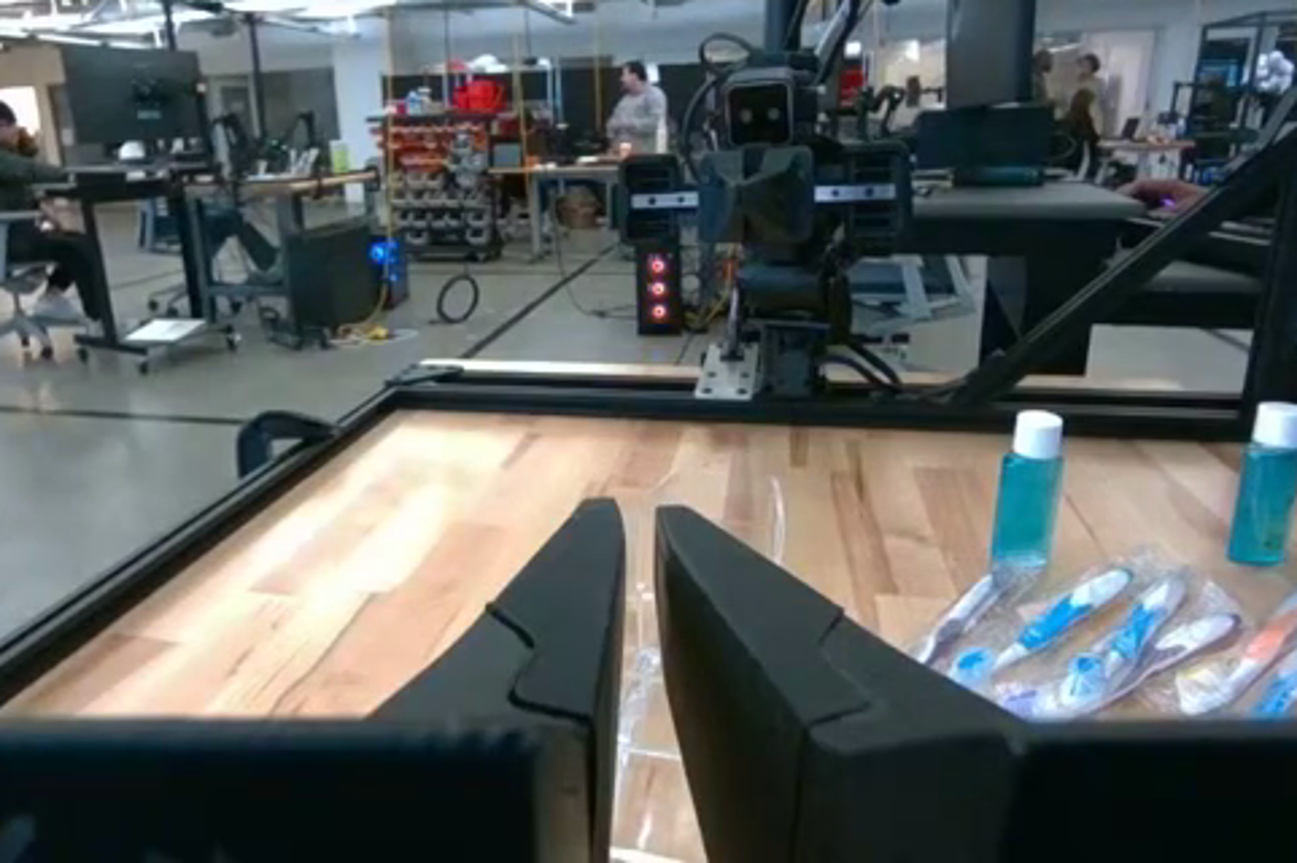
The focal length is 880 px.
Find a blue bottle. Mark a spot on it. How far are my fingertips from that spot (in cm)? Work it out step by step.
Where the fingertips would meet: at (639, 541), depth ≈ 11.0 cm
Blue bottle: at (1271, 470), depth ≈ 44.5 cm
Forward = object depth - fingertip depth = 44.5 - 11.0 = 33.5 cm
Right of the fingertips ≈ 35.8 cm
Down from the fingertips ≈ 2.3 cm
Straight-line distance = sqrt(forward^2 + right^2 + down^2) = sqrt(33.5^2 + 35.8^2 + 2.3^2) = 49.1 cm
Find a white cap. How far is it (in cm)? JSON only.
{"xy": [1039, 432], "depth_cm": 42.9}
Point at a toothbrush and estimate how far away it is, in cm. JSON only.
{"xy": [1217, 678], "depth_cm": 36.2}
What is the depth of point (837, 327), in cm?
70.5
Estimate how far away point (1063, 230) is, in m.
0.946
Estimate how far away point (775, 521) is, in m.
0.525
